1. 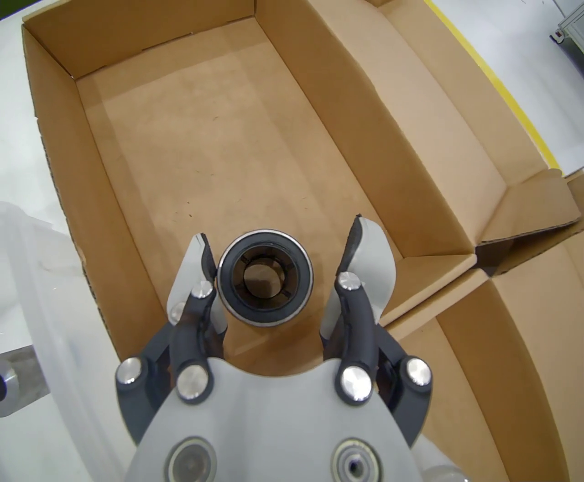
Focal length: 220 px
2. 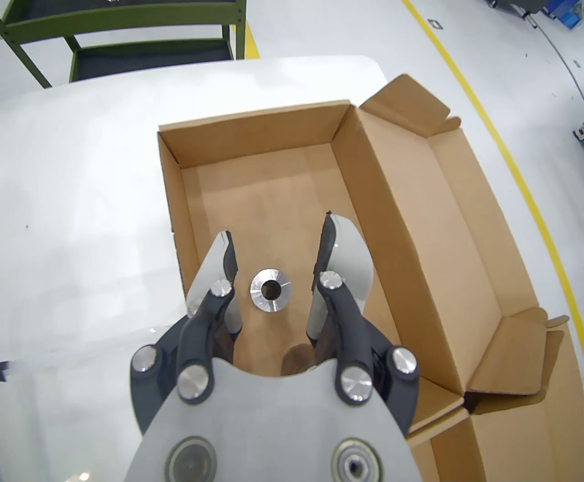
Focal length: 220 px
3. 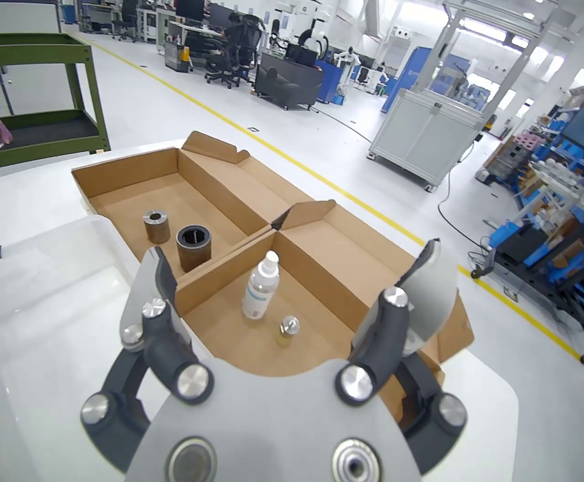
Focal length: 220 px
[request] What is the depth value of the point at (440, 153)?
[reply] ~83.0 inches.
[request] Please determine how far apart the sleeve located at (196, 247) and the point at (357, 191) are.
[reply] ~75.0 inches.
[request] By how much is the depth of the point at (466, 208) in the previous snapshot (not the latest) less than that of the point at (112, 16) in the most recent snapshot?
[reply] 137.6 inches.
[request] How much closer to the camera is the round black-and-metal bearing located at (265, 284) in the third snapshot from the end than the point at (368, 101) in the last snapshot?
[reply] 210.5 inches.
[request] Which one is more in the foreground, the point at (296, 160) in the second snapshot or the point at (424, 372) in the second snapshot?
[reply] The point at (424, 372) in the second snapshot.
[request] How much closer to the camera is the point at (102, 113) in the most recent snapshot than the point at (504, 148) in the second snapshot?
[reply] 16.6 inches.
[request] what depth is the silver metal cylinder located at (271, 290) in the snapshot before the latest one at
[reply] ~9.3 inches.
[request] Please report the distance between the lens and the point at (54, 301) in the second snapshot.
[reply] ~8.5 inches.
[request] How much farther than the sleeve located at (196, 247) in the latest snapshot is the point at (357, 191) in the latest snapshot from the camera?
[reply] ~66.2 inches.
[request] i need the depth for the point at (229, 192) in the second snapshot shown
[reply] ~10.4 inches.
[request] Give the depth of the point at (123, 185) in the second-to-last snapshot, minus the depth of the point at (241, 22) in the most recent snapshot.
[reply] -124.4 inches.
